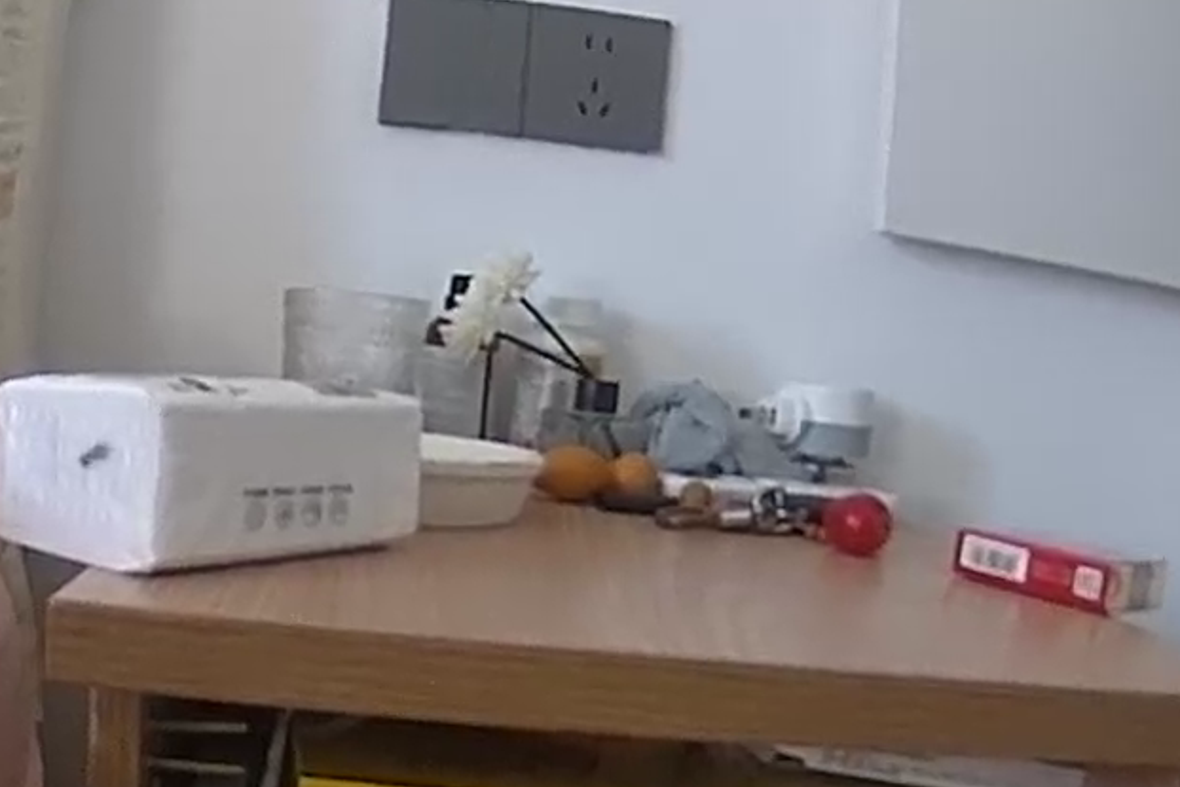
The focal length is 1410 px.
### Compared with the red ball, is the white tissue pack at <110, 473> on the right or the left in the picture?
A) right
B) left
B) left

### Which horizontal direction in the frame leads the wall socket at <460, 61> to the white tissue pack at <110, 473>?
A) right
B) left
B) left

### Which direction, right or left, would a robot push the red cigarette pack at <1029, 566> to get it to the white tissue pack at <110, 473>?
A) left
B) right
A) left

### Which way, closer to the camera or farther from it, must the red ball be carried to arrive at the white tissue pack at <110, 473>?
A) farther
B) closer
B) closer

### From what you can see on screen, is the white tissue pack at <110, 473> up or down from the wall socket?
A) down
B) up
A) down

### Tell me whether the white tissue pack at <110, 473> has to head closer to the camera or farther from the camera to reach the wall socket.
A) farther
B) closer
A) farther

